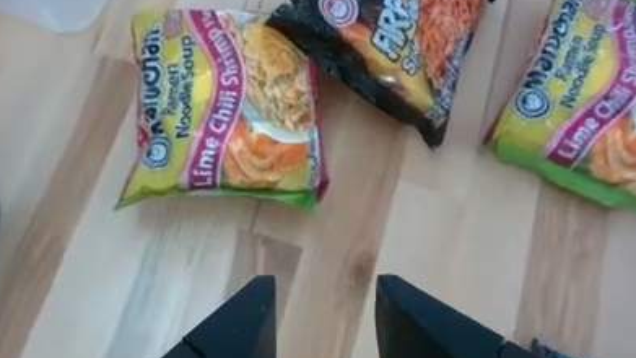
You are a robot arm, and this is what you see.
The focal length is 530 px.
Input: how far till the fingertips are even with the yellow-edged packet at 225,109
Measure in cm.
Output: about 19.1 cm
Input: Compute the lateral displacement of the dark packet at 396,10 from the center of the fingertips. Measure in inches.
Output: 2.3 in to the right
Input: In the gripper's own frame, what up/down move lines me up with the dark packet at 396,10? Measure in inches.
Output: 2.3 in up
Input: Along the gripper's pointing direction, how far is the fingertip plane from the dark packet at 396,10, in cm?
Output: about 22.4 cm
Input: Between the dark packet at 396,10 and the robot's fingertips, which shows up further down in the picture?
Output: the robot's fingertips
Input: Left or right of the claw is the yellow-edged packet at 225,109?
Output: left
